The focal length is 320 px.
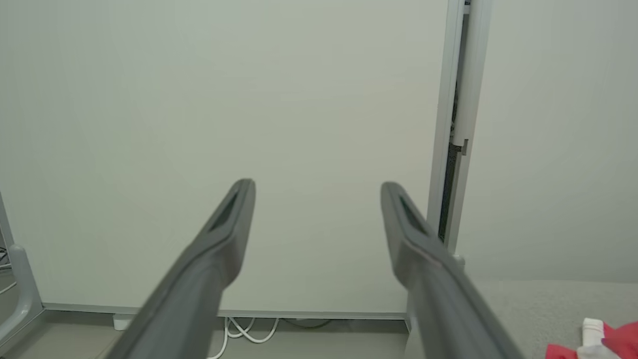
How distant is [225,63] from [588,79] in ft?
2.284

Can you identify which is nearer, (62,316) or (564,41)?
(564,41)

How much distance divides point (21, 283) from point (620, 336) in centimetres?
109.8

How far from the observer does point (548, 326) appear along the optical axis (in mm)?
345

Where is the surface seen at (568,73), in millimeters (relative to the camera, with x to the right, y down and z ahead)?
(476, -203, 586)

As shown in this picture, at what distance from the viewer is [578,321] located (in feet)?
1.132

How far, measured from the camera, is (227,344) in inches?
30.61

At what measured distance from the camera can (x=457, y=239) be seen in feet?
2.310

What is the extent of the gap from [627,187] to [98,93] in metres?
1.115

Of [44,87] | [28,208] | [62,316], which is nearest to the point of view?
[44,87]

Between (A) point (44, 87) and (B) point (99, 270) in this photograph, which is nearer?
(A) point (44, 87)

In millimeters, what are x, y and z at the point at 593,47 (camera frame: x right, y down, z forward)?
(515, -248, 569)

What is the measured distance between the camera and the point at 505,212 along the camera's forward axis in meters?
0.680

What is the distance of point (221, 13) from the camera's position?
0.576 m

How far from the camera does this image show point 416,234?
0.274 ft

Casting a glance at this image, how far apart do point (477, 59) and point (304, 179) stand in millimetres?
406

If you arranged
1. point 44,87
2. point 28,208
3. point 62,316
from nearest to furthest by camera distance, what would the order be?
point 44,87, point 28,208, point 62,316

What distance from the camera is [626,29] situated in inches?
21.84

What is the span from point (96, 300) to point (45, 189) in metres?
0.297

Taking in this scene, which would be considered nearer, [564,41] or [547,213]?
[564,41]

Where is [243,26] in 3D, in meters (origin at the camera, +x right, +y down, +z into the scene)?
(-0.139, -0.284, 0.582)

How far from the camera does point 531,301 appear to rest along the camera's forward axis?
1.286ft

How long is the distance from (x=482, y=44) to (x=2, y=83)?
0.958 metres
